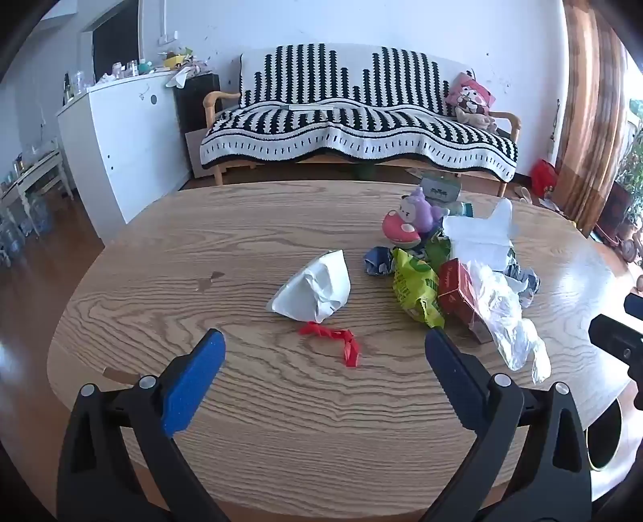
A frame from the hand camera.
i need the depth for the twisted red strip
I need it in cm.
Answer: 22.7 centimetres or so.
Please compare the black-and-white throw and the red box at (458, 289) and say which is nearer to the camera.
Answer: The nearer one is the red box.
which of the green snack wrapper and the white carton does the camera see from farther away
Answer: The white carton, I'd say.
Along the viewing direction, how far away is the oval wooden table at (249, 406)? I need it in cm.
Answer: It's roughly 18.6 centimetres from the lens.
What width must the gripper clear to close on the crumpled white paper? I need it in cm.
Answer: It's about 7.6 centimetres across.
